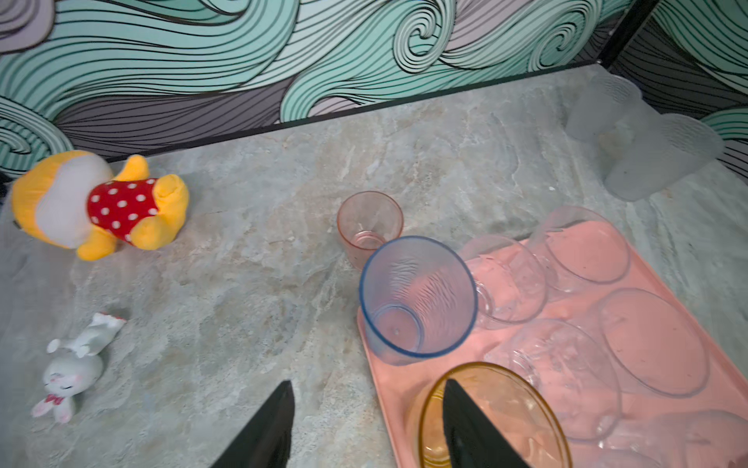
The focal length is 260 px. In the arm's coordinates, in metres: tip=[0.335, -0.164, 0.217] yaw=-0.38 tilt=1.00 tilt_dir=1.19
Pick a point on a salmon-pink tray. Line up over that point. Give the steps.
Salmon-pink tray: pixel (398, 382)
Going straight down, the gripper lands at: (365, 402)
Error right in the image ≈ 0.036 m
Error up in the image ≈ 0.018 m
Image right, in the arm's axes = (cos(yaw), sin(yaw)) = (cos(-0.38), sin(-0.38)) = (0.929, -0.371)
Image up, in the arm's axes = (-sin(yaw), cos(yaw)) = (0.371, 0.929)
Move = error right · image right + error up · image up = 0.036 · (0.929, -0.371) + 0.018 · (0.371, 0.929) = (0.040, 0.003) m
Target = tip + move = (0.335, -0.164) + (0.040, 0.003) = (0.375, -0.161) m
Length of the move = √(0.040² + 0.003²) = 0.040 m
Lined up to begin with (within 0.02 m)? 0.040 ≥ 0.02, so no
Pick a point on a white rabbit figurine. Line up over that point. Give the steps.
White rabbit figurine: pixel (99, 332)
Going straight down, the gripper lands at: (365, 402)
Error right in the image ≈ -0.286 m
Error up in the image ≈ 0.062 m
Image right, in the arm's axes = (cos(yaw), sin(yaw)) = (cos(-0.38), sin(-0.38)) = (0.929, -0.371)
Image up, in the arm's axes = (-sin(yaw), cos(yaw)) = (0.371, 0.929)
Move = error right · image right + error up · image up = -0.286 · (0.929, -0.371) + 0.062 · (0.371, 0.929) = (-0.243, 0.164) m
Target = tip + move = (0.335, -0.164) + (-0.243, 0.164) = (0.092, 0.000) m
Length of the move = √((-0.243)² + 0.164²) = 0.293 m
Lined up to begin with (within 0.02 m)? 0.293 ≥ 0.02, so no
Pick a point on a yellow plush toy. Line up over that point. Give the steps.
Yellow plush toy: pixel (79, 208)
Going straight down, the gripper lands at: (365, 402)
Error right in the image ≈ -0.341 m
Error up in the image ≈ 0.188 m
Image right, in the arm's axes = (cos(yaw), sin(yaw)) = (cos(-0.38), sin(-0.38)) = (0.929, -0.371)
Image up, in the arm's axes = (-sin(yaw), cos(yaw)) = (0.371, 0.929)
Move = error right · image right + error up · image up = -0.341 · (0.929, -0.371) + 0.188 · (0.371, 0.929) = (-0.247, 0.301) m
Target = tip + move = (0.335, -0.164) + (-0.247, 0.301) = (0.088, 0.137) m
Length of the move = √((-0.247)² + 0.301²) = 0.389 m
Lined up to begin with (within 0.02 m)? 0.389 ≥ 0.02, so no
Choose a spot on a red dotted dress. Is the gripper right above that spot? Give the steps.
Red dotted dress: pixel (120, 202)
Going straight down, the gripper lands at: (365, 402)
Error right in the image ≈ -0.293 m
Error up in the image ≈ 0.195 m
Image right, in the arm's axes = (cos(yaw), sin(yaw)) = (cos(-0.38), sin(-0.38)) = (0.929, -0.371)
Image up, in the arm's axes = (-sin(yaw), cos(yaw)) = (0.371, 0.929)
Move = error right · image right + error up · image up = -0.293 · (0.929, -0.371) + 0.195 · (0.371, 0.929) = (-0.200, 0.290) m
Target = tip + move = (0.335, -0.164) + (-0.200, 0.290) = (0.135, 0.126) m
Length of the move = √((-0.200)² + 0.290²) = 0.352 m
Lined up (within 0.02 m)? 0.352 ≥ 0.02, so no
